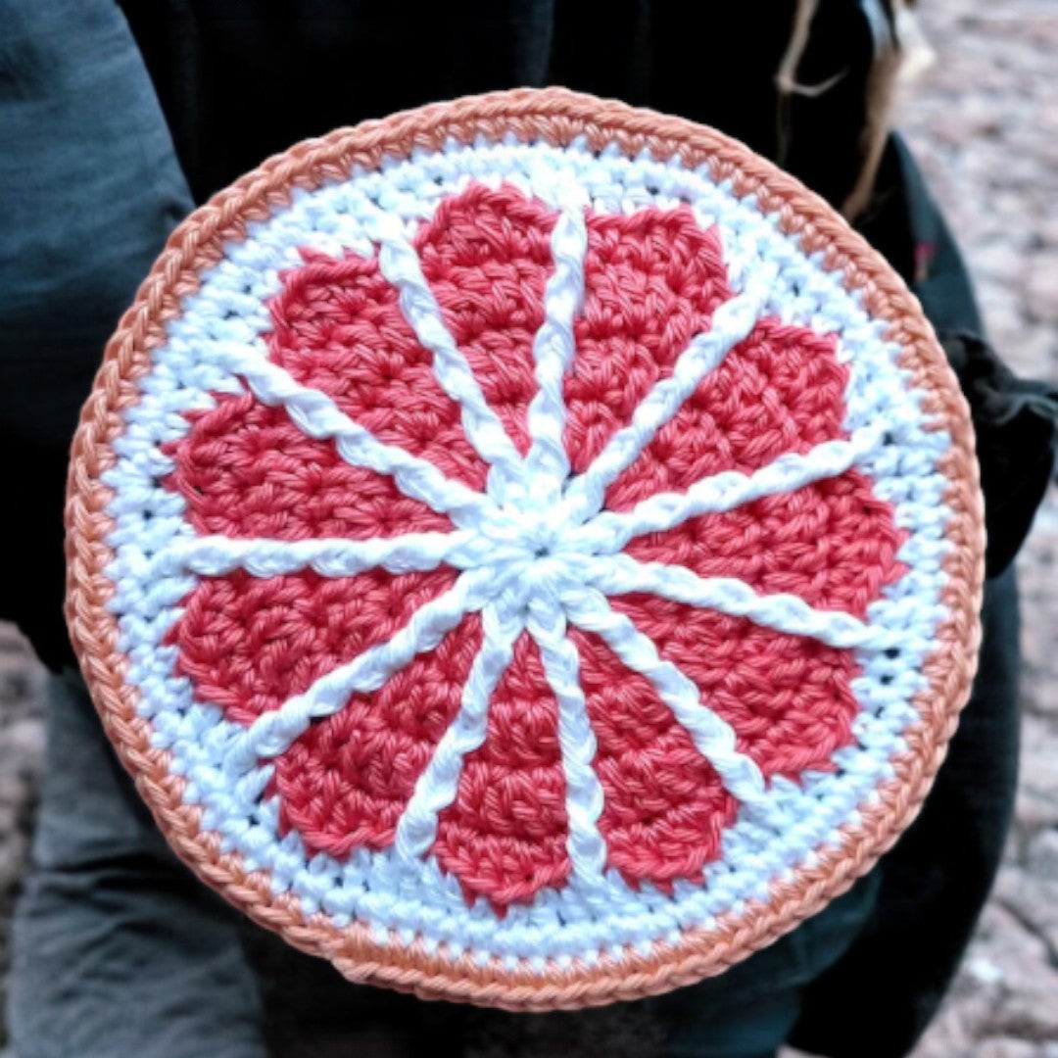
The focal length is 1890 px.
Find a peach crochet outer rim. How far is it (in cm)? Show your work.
Pixel: (554, 132)
Edges: (288, 151), (751, 951)
Size in pixels = √((751 − 288)² + (951 − 151)²) = 924 px
True size ≈ 16.2 cm
Distance = focal length × true size ÷ size in pixels = 1890 × 16.2 ÷ 924 = 33.1 cm
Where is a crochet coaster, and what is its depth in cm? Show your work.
Pixel: (525, 547)
Edges: (150, 280), (906, 820)
Size in pixels = √((906 − 150)² + (820 − 280)²) = 929 px
True size ≈ 16.1 cm
Distance = focal length × true size ÷ size in pixels = 1890 × 16.1 ÷ 929 = 32.8 cm
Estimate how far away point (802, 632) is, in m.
0.327
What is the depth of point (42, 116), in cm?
34.9
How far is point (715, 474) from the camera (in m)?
0.327
